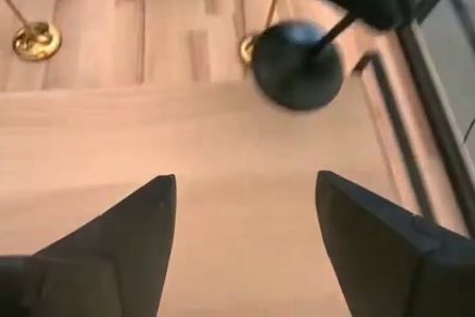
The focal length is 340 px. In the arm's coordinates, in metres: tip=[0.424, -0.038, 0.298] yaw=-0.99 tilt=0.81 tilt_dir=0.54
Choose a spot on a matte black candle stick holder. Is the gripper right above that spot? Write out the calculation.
Matte black candle stick holder: pixel (297, 63)
Going straight down, the gripper lands at: (222, 247)
Gap right in the picture ~ 0.051 m
Gap up in the picture ~ 0.117 m
Picture right, in the arm's axes = (cos(yaw), sin(yaw)) = (cos(-0.99), sin(-0.99)) = (0.549, -0.836)
Picture up, in the arm's axes = (-sin(yaw), cos(yaw)) = (0.836, 0.549)
Move = gap right * picture right + gap up * picture up = 0.051 * (0.549, -0.836) + 0.117 * (0.836, 0.549) = (0.126, 0.022) m
Target = tip + move = (0.424, -0.038) + (0.126, 0.022) = (0.550, -0.016) m
Length of the move = sqrt(0.126**2 + 0.022**2) = 0.128 m
Lined up (within 0.02 m)? 0.128 >= 0.02, so no
